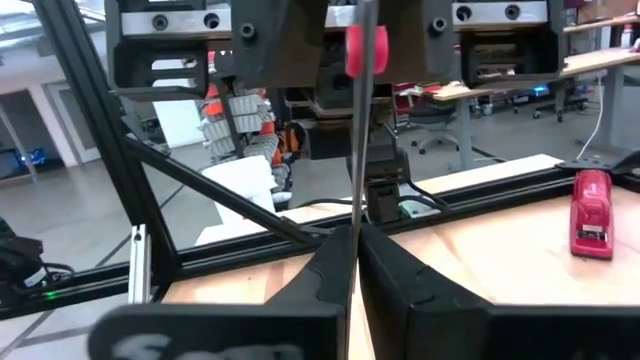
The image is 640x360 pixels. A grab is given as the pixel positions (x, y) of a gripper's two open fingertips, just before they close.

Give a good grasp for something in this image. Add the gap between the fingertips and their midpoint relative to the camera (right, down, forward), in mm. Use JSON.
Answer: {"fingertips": [[562, 204], [619, 209]], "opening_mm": 57, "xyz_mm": [346, 33, 416]}

